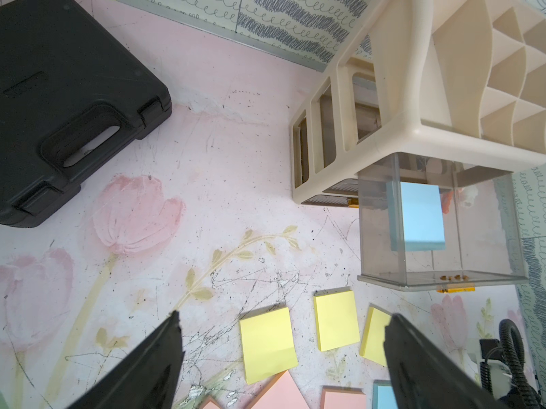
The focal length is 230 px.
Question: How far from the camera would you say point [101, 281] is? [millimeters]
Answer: about 306 millimeters

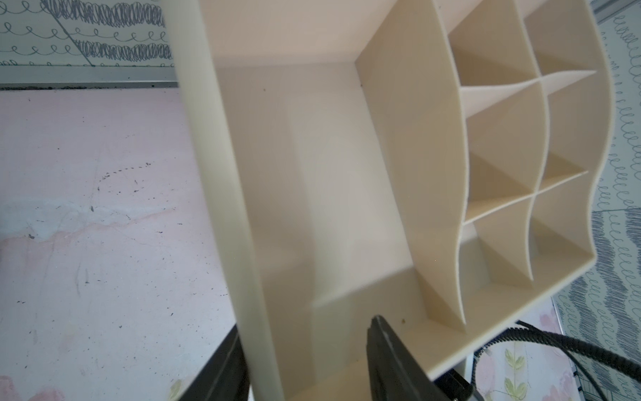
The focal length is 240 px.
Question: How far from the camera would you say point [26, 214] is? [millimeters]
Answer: about 244 millimeters

